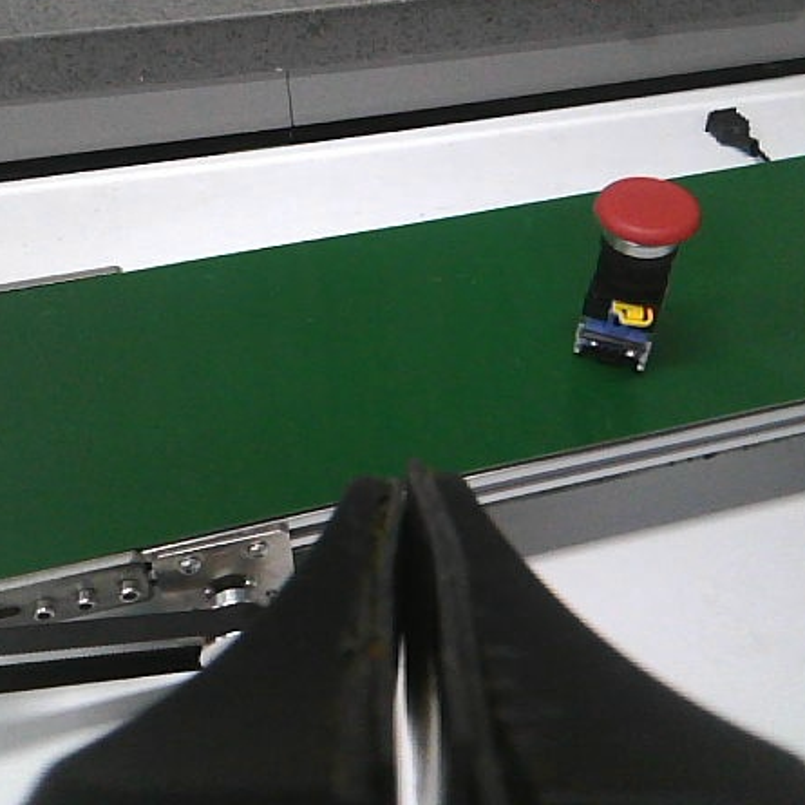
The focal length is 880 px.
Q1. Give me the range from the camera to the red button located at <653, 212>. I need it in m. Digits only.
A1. 0.324

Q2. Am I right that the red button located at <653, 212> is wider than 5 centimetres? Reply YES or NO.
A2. NO

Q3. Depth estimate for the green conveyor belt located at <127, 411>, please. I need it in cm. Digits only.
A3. 35.9

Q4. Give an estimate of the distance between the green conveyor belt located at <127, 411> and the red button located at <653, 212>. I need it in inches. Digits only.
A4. 8.6

